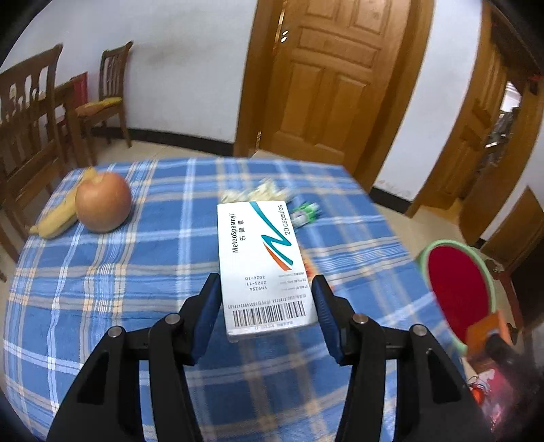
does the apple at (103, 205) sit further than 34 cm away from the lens no
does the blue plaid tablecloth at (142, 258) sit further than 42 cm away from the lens no
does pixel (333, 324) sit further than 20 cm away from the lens no
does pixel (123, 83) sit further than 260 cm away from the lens no
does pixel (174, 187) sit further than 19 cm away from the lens yes
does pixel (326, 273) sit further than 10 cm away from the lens yes
